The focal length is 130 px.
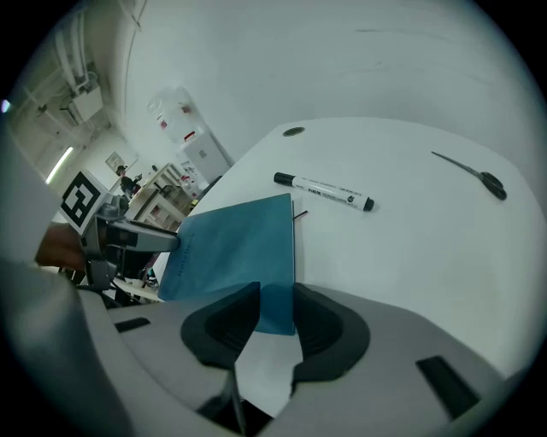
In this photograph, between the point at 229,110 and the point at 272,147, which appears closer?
the point at 272,147

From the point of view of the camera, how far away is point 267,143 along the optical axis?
1.156 ft

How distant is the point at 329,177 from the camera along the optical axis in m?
0.18

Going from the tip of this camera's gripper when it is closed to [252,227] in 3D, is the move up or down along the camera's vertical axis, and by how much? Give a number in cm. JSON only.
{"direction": "up", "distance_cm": 4.3}

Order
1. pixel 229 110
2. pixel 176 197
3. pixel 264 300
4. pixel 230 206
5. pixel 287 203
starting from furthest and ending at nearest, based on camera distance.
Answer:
pixel 176 197
pixel 229 110
pixel 230 206
pixel 287 203
pixel 264 300

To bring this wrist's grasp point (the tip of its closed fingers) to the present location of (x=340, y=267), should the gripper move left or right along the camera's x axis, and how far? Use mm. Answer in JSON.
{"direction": "right", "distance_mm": 67}

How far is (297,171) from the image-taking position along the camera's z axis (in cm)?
21.7

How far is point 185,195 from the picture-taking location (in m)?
2.65

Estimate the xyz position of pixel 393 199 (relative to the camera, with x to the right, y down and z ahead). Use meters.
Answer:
(0.145, -0.025, 0.124)

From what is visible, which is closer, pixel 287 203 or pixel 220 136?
pixel 287 203

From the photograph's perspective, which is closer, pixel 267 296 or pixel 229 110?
pixel 267 296

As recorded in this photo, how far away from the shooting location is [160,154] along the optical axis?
189.2 cm

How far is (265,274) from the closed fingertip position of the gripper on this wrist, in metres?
0.02

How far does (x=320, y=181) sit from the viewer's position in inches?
7.21

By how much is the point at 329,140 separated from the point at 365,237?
243 mm

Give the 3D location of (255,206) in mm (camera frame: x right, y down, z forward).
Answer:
(-25, -16, 168)

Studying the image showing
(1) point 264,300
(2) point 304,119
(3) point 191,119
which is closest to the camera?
(1) point 264,300

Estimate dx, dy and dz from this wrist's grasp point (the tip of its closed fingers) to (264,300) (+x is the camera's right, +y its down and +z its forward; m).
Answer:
(-0.003, 0.026, 0.008)

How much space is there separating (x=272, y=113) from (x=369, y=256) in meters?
0.80

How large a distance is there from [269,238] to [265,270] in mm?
35

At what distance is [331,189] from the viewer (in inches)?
5.77

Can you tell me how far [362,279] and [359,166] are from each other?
0.17 meters

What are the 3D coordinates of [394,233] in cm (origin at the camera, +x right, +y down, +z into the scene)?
(12.2, 1.4, 10.4)

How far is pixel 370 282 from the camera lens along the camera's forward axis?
9.0cm

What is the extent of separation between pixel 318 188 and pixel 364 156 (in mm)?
125

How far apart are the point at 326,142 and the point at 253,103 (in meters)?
0.63

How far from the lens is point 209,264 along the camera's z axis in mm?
144
